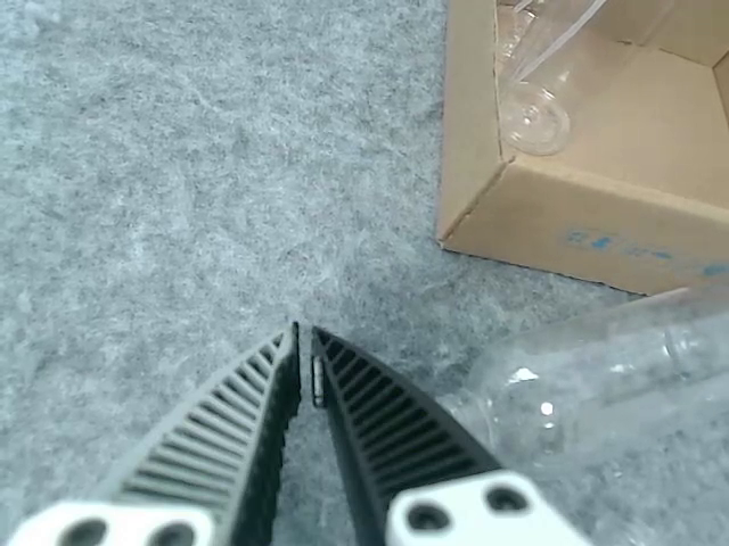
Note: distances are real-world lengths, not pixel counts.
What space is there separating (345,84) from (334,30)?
0.109ft

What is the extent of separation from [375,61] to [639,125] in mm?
135

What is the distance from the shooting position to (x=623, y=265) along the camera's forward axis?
0.19 m

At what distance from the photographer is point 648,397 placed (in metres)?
0.16

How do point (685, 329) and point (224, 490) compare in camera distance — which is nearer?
point (224, 490)

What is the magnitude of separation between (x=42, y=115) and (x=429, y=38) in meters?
0.17

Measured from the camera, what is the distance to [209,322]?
0.542 ft

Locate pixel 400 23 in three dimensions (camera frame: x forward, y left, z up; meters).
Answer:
(0.252, -0.018, 0.127)

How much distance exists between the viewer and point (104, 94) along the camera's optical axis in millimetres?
195

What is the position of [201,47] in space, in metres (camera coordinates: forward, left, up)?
(0.215, 0.068, 0.098)

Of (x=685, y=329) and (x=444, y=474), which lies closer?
(x=444, y=474)

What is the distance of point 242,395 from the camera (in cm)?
11.2

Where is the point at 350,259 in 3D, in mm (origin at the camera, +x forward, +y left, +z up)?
(184, 5, 8)

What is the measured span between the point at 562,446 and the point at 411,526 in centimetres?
9.1

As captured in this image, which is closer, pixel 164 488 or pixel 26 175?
pixel 164 488

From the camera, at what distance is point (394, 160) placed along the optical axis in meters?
0.21

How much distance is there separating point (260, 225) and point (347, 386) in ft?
0.29

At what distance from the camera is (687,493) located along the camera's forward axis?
166mm

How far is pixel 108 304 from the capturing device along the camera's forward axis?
16.2 cm

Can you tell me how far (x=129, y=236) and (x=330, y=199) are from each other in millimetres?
71

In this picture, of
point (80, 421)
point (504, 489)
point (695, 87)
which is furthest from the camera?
point (695, 87)

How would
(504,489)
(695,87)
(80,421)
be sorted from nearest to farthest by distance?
(504,489) < (80,421) < (695,87)

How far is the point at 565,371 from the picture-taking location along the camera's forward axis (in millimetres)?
158
